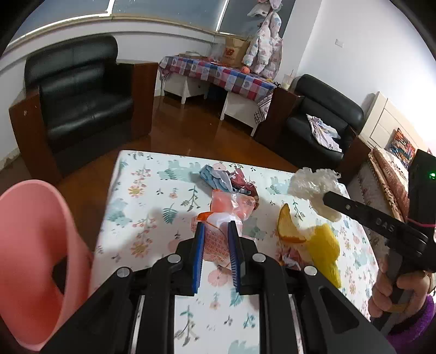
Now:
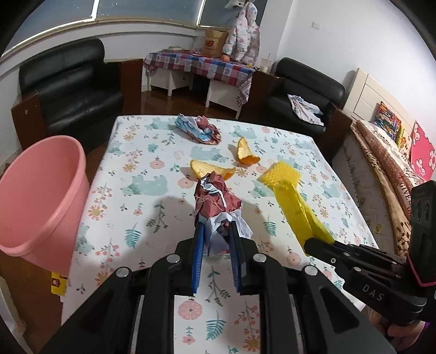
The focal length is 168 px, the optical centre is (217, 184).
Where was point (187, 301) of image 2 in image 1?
out of view
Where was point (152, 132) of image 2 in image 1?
[168, 186]
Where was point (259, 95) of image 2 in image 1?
[279, 114]
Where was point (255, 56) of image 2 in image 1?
[275, 70]
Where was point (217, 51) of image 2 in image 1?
[237, 61]
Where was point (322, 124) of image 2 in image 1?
[340, 150]
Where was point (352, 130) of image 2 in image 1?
[370, 159]
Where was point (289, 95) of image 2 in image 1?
[308, 116]
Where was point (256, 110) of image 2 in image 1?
[274, 130]
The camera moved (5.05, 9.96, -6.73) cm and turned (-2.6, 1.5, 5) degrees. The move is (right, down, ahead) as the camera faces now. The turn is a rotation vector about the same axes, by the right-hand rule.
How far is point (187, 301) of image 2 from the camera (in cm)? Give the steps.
In image 1: out of view, so can't triangulate
Depth by eye ≈ 13.3 cm
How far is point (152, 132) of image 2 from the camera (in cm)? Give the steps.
In image 1: (168, 186)
Lens distortion: too large to triangulate
Depth by eye ≈ 30.1 cm
